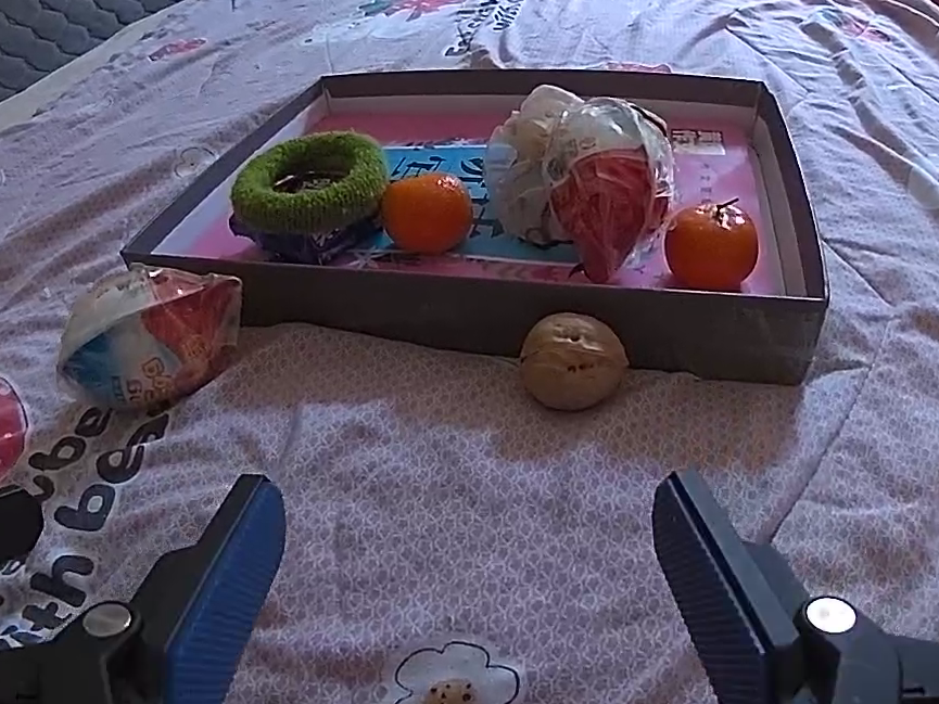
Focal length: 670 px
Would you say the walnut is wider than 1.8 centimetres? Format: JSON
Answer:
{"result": true}
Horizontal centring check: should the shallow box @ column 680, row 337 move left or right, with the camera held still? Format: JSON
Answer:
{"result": "left"}
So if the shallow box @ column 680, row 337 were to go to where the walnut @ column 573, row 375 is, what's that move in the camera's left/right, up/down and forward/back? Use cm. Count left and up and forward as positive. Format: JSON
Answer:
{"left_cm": 4.0, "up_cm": -1.1, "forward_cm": -1.3}
